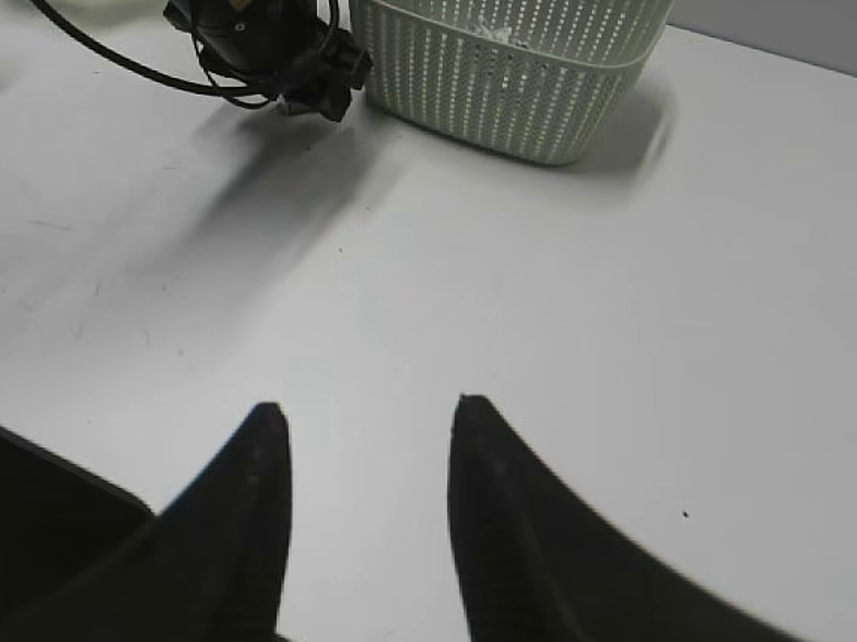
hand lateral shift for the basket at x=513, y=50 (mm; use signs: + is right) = 90
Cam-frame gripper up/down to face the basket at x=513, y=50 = up
